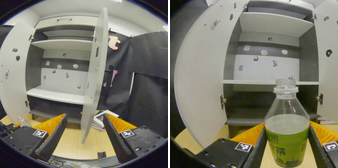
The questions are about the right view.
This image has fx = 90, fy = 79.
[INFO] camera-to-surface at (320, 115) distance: 34 cm
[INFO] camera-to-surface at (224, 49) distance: 34 cm
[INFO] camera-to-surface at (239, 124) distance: 37 cm
